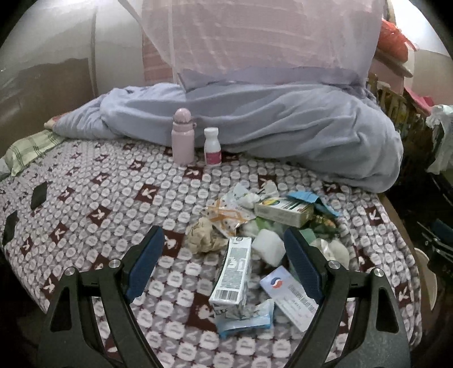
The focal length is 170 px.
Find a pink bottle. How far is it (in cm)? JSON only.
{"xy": [183, 133], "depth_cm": 46.1}
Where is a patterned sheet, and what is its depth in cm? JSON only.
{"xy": [109, 189], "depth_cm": 40.4}
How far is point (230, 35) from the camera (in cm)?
36.8
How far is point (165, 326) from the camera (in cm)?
17.3
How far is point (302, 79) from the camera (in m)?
0.469
